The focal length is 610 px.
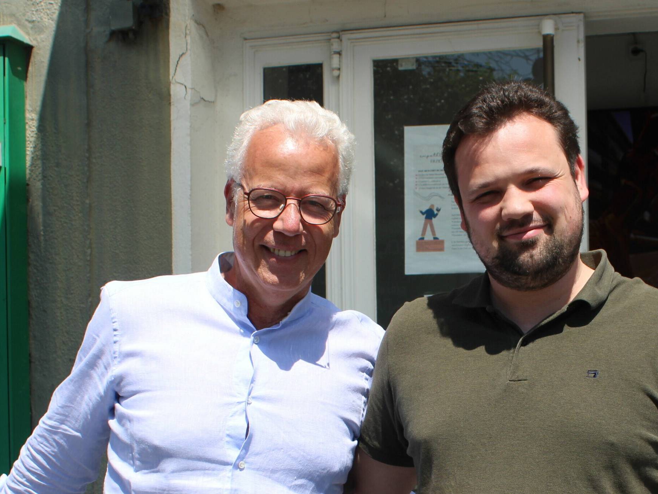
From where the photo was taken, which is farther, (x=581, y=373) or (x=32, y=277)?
(x=32, y=277)

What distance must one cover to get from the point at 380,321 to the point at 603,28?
5.84ft

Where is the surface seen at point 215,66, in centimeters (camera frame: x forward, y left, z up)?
(312, 58, 92)

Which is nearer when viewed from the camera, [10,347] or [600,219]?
[10,347]

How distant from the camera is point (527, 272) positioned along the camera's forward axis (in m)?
1.48

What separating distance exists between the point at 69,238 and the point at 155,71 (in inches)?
36.6

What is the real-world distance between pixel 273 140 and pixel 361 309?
56.9 inches

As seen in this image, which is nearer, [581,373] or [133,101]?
[581,373]

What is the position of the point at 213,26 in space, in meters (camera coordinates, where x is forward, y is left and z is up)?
(3.11, 0.59, 1.12)

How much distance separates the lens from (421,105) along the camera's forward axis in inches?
117

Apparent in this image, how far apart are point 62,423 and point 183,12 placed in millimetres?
2009

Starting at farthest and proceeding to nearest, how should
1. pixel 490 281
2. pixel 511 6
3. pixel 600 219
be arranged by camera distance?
pixel 600 219 → pixel 511 6 → pixel 490 281

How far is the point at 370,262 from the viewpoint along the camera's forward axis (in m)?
3.01

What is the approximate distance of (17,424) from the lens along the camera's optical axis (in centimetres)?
300

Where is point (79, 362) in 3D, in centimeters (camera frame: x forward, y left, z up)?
(179, 72, -34)

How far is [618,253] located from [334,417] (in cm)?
344

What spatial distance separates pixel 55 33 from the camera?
3.14 m

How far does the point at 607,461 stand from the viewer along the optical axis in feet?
4.22

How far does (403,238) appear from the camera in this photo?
298 cm

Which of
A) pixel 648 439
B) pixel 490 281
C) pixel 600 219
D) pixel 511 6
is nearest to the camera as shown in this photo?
pixel 648 439

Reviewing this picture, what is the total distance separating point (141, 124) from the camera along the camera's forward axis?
2.99m

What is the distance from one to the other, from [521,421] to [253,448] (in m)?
0.68

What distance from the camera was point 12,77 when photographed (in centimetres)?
305
